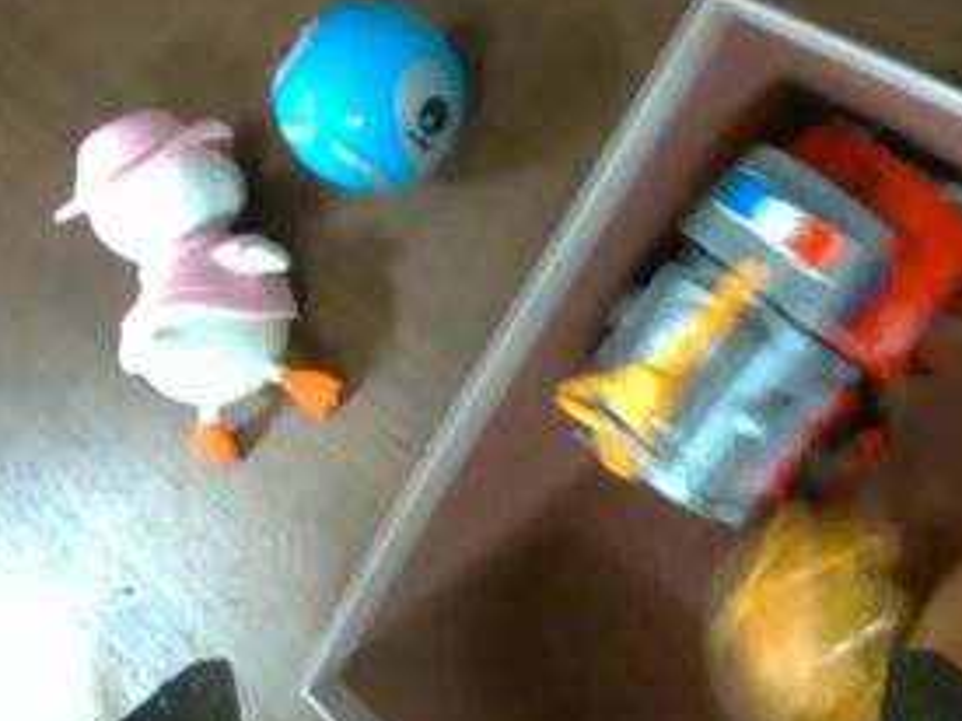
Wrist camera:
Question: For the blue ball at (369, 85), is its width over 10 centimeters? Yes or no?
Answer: No.

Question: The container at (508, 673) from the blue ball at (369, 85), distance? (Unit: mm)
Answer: 183 millimeters.

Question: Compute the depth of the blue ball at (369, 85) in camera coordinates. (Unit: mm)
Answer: 347 millimeters.

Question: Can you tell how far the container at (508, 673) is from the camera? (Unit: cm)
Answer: 34.1 centimeters.

